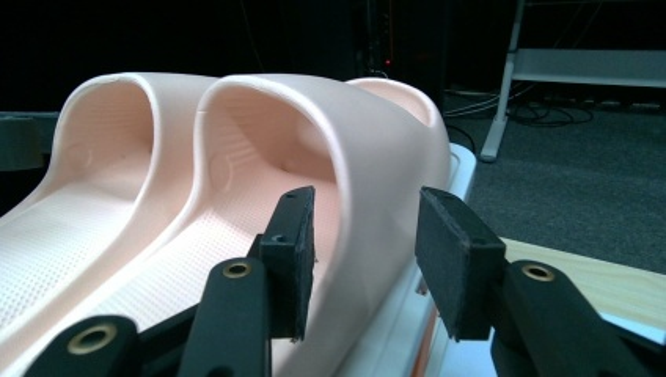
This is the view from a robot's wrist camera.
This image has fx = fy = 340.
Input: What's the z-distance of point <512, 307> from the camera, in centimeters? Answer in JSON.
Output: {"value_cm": 6.3}
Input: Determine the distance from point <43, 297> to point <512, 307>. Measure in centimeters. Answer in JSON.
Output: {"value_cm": 16.1}
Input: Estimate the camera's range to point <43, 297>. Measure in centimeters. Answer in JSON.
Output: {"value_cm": 13.1}
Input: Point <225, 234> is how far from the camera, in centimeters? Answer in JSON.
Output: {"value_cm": 14.7}
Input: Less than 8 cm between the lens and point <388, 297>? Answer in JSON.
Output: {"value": false}
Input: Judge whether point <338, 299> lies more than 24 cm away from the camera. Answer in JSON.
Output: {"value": false}
